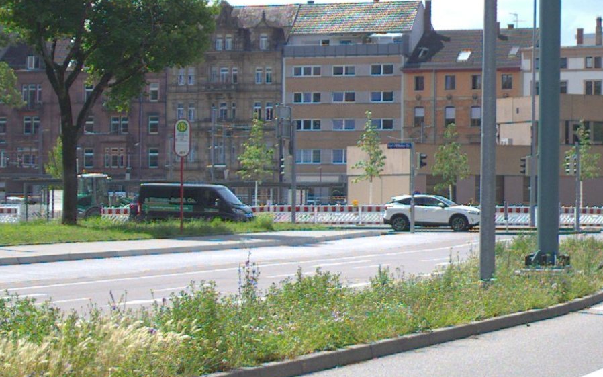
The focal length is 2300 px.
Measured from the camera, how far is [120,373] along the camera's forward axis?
550 inches

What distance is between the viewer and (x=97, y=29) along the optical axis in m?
74.0

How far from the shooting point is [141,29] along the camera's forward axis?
74793mm

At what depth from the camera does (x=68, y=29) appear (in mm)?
75430

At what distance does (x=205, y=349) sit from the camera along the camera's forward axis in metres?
15.7

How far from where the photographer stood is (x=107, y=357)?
14.1m

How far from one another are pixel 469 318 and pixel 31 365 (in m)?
9.61

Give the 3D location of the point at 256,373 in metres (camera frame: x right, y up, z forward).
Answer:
(-0.31, -1.26, 15.74)

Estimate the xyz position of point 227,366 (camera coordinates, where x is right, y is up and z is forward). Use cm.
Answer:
(-50, -121, 1575)

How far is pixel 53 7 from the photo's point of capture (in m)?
73.8

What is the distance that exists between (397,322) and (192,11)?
2223 inches

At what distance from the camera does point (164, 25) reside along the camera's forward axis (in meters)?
75.0

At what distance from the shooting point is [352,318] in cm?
1939

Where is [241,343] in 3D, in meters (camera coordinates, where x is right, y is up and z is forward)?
(-0.41, -1.06, 15.88)

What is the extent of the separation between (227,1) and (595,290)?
48501 millimetres

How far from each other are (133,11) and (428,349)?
55.9 metres
